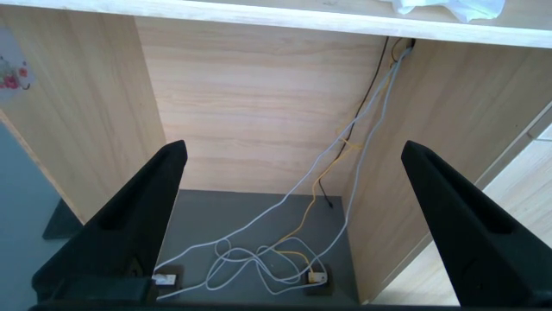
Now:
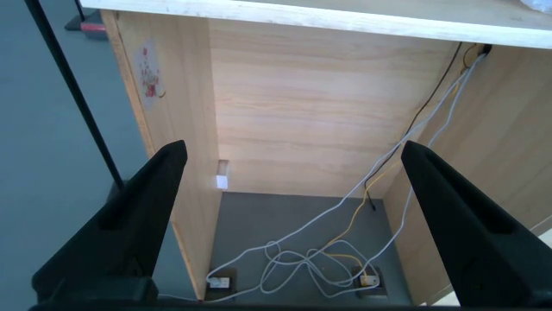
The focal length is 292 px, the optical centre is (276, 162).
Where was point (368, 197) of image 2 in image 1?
[324, 194]
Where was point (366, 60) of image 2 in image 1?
[297, 55]
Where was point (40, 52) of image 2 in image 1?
hidden
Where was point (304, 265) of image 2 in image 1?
[253, 262]
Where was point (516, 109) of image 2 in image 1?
[431, 101]
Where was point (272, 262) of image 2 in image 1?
[221, 259]
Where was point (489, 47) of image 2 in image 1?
[413, 41]
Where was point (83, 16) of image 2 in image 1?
hidden
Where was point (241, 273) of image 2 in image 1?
[187, 270]
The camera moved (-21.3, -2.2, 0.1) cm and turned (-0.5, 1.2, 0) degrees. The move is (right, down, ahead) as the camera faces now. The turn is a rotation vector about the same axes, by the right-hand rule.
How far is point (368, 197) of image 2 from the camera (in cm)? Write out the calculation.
Match in image 1: (324, 194)
Lens distortion: small
Corrected for the turn = (324, 194) rotated by (0.5, -1.2, 0) degrees = (318, 191)
Parallax in x = 318 − 368 = -50 px
Pixels from centre = 318 − 276 = 42 px
Depth = (focal length × move right − pixels from centre × move ahead) / parallax = (292 × (-21.3) − 42 × 0.1) / (-50) = (-6219.6 − 4.2) / (-50) = -6223.8 / (-50) = 124.5 cm
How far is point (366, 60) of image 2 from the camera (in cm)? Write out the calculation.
Match in image 1: (297, 55)
Lens distortion: small
Corrected for the turn = (297, 55) rotated by (0.5, -1.2, 0) degrees = (291, 52)
Parallax in x = 291 − 366 = -75 px
Pixels from centre = 291 − 276 = 15 px
Depth = (focal length × move right − pixels from centre × move ahead) / parallax = (292 × (-21.3) − 15 × 0.1) / (-75) = (-6219.6 − 1.5) / (-75) = -6221.1 / (-75) = 82.9 cm
